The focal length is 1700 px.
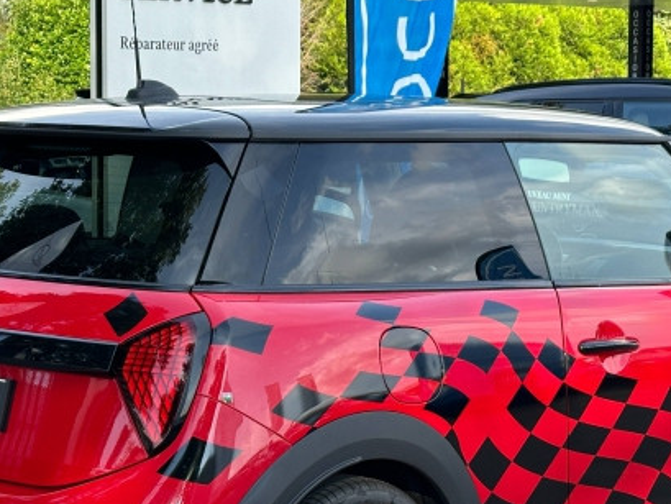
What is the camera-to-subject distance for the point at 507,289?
4.56m

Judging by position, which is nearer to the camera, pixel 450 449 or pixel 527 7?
pixel 450 449

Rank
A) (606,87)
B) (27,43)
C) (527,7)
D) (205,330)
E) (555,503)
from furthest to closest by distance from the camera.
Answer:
(527,7) → (27,43) → (606,87) → (555,503) → (205,330)

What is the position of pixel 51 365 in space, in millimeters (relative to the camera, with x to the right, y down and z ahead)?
(-654, 261, 3917)

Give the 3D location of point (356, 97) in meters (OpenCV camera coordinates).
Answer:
(0.06, -0.45, 5.00)

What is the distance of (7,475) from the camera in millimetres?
3932

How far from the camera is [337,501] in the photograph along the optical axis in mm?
4036

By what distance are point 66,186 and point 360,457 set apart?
1.03 meters

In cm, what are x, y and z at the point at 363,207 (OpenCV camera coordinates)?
(7, -11, 436)

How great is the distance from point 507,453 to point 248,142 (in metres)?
1.06

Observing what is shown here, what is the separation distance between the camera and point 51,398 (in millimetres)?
3912

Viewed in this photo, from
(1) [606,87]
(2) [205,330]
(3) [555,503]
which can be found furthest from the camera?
(1) [606,87]

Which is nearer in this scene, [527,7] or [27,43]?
[27,43]

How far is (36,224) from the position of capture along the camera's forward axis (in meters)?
4.28

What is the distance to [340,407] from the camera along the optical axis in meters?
4.04

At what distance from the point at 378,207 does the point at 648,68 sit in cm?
2731

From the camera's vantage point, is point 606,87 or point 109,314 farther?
point 606,87

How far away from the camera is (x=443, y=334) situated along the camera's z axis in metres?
4.32

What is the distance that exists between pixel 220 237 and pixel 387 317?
0.48 m

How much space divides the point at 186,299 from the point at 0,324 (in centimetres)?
46

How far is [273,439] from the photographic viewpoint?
12.8 ft

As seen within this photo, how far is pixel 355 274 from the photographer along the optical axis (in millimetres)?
4277

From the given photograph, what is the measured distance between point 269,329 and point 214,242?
25 cm
